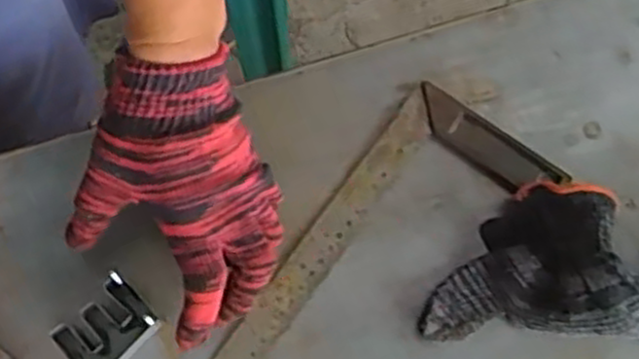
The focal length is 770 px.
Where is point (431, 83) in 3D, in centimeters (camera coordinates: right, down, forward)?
(7.4, -6.5, 52.8)

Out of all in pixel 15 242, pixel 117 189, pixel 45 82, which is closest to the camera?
pixel 117 189

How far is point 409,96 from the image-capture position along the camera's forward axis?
1.721 ft

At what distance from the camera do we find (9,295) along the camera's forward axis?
466mm

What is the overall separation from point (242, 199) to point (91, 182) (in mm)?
87

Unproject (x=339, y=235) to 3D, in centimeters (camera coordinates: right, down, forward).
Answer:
(1.2, 3.5, 49.5)

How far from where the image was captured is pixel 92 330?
0.46m

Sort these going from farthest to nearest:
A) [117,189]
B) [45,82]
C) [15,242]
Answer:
[45,82], [15,242], [117,189]

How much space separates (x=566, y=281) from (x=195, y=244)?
21.5cm

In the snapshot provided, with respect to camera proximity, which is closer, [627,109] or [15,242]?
[15,242]

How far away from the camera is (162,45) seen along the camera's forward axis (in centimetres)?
40.4

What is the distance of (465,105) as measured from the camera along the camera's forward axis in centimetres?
52.8

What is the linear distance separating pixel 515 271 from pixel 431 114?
0.12 meters

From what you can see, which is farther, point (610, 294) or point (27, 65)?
point (27, 65)

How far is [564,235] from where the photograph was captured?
0.48 metres

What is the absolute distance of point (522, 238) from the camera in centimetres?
49.3

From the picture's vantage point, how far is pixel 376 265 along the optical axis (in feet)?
1.63

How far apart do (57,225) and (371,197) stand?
203mm

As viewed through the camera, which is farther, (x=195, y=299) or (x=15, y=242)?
(x=15, y=242)

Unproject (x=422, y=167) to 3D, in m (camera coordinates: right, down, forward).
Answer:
(0.067, -0.008, 0.522)

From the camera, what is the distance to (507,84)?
54.9 centimetres

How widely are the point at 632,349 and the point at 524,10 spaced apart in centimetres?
23.7

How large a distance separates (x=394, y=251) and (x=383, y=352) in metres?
0.06
